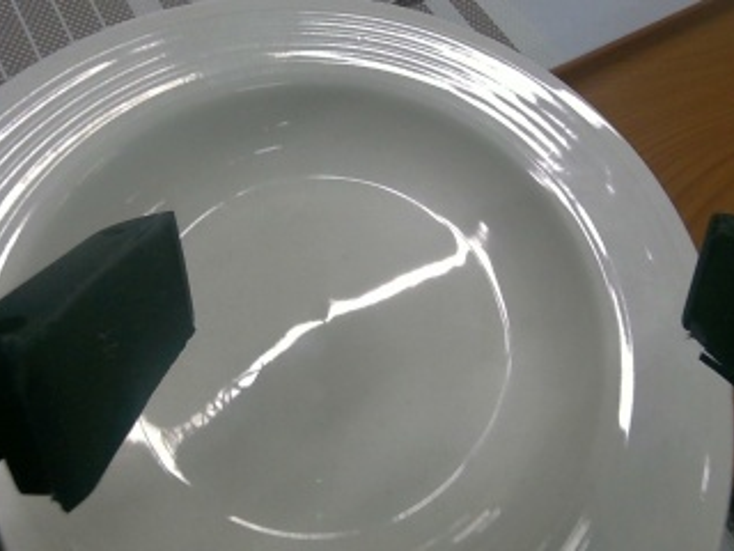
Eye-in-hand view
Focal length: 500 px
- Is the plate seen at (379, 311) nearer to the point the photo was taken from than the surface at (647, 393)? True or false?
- False
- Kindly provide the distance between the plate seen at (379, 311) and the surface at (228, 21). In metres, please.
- 0.104 metres
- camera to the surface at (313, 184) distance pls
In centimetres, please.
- 16.7 centimetres
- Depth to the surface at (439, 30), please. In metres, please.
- 0.166 metres
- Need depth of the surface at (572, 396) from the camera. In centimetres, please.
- 13.3 centimetres
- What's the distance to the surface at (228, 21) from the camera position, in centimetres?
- 16.2 centimetres
